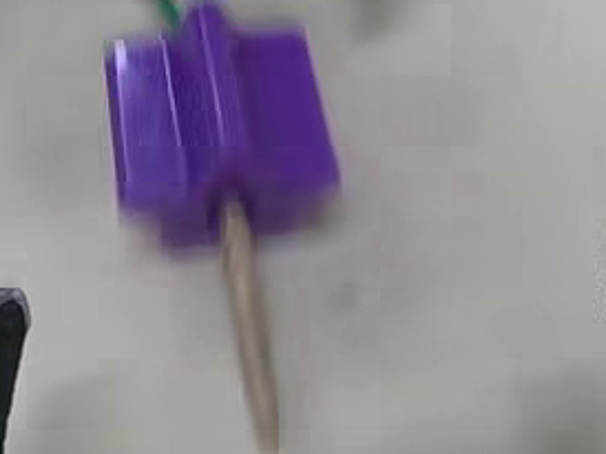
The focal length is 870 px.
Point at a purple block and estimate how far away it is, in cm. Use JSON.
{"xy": [217, 107], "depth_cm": 12.9}
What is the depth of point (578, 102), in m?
0.16
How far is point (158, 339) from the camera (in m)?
0.14
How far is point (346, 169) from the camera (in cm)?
15.2
